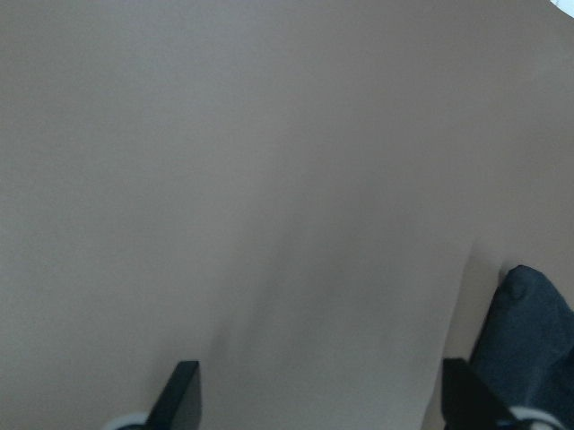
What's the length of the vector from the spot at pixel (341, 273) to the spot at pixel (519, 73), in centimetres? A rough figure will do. 25 cm
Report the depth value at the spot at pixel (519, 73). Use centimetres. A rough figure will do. 35 cm
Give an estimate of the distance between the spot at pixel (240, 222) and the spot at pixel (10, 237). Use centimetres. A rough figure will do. 11 cm
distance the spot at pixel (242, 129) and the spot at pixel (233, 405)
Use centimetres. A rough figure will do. 15 cm
